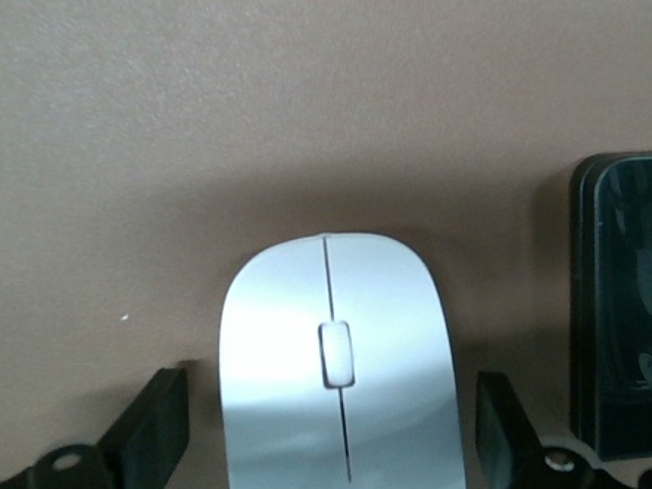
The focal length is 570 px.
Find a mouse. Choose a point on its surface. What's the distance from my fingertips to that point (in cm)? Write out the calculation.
Where the fingertips would meet: pixel (332, 391), depth ~ 16.4 cm
Mouse: pixel (339, 398), depth ~ 13.7 cm
Forward = object depth - fingertip depth = 13.7 - 16.4 = -2.7 cm
Right of the fingertips ~ 0.3 cm
Down from the fingertips ~ -0.8 cm
Straight-line distance = sqrt(forward**2 + right**2 + down**2) = sqrt((-2.7)**2 + 0.3**2 + (-0.8)**2) = 2.8 cm
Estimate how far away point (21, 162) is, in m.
0.146
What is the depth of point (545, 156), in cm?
16.1
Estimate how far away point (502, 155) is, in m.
0.160
